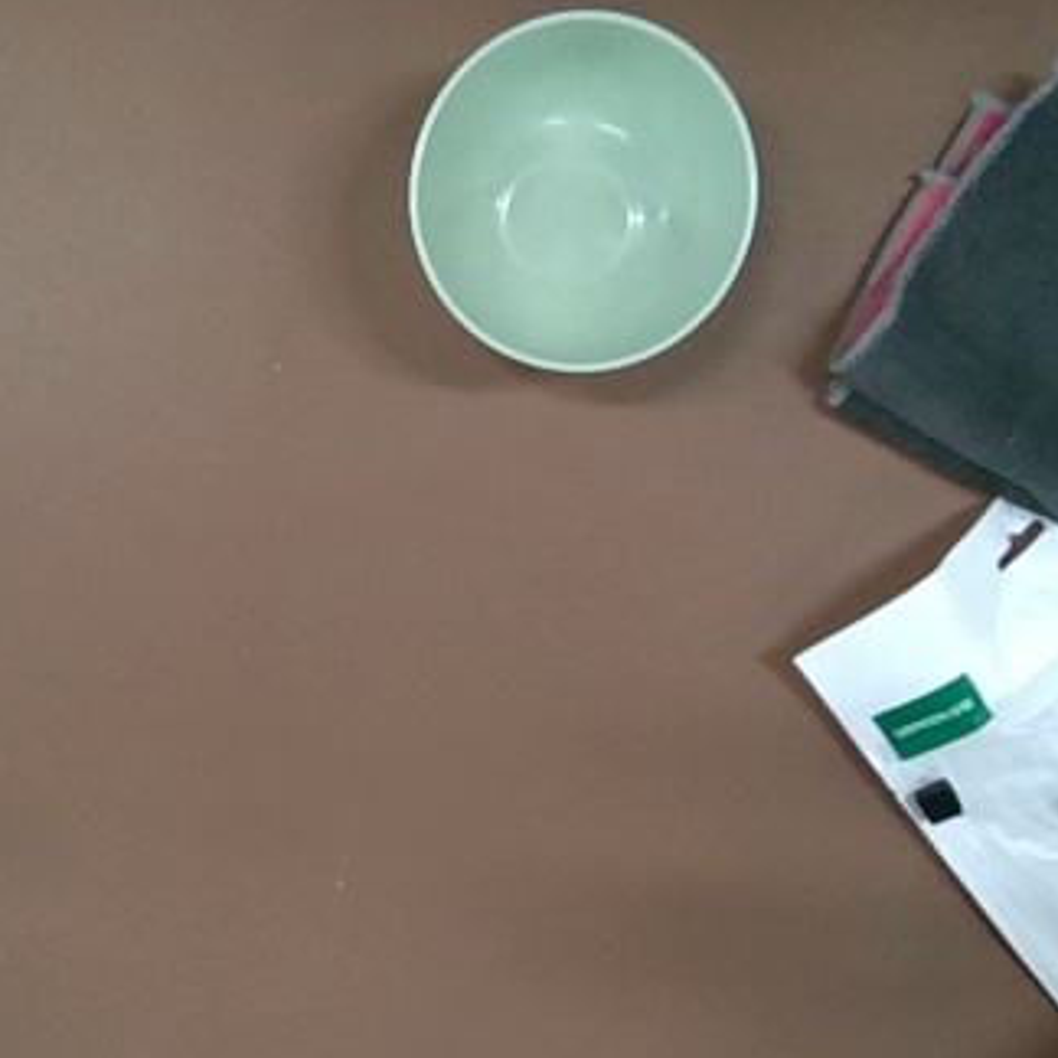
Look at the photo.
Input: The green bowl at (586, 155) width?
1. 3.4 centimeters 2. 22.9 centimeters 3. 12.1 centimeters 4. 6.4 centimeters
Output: 3
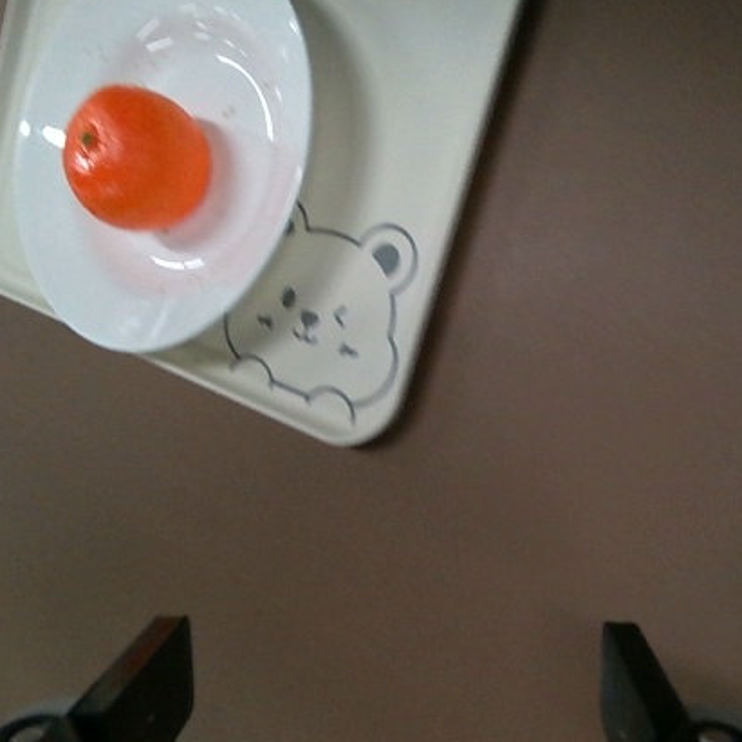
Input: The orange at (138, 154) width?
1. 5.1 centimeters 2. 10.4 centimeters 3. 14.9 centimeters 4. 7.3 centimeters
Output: 4
